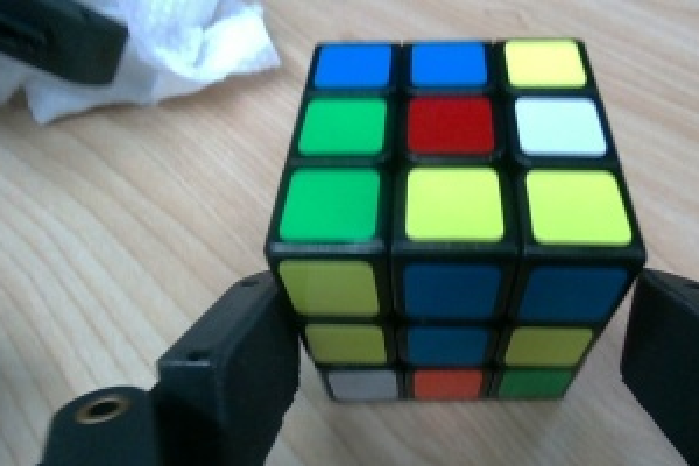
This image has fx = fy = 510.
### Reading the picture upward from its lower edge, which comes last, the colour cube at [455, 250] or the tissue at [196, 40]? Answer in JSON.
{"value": "the tissue"}

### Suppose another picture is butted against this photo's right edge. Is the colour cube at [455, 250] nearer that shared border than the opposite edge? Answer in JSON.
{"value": "yes"}

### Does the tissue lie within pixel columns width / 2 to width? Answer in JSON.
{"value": "no"}

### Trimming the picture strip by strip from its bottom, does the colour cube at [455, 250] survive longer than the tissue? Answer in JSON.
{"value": "no"}

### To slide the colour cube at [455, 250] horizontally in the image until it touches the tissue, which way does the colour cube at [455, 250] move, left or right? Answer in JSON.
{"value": "left"}

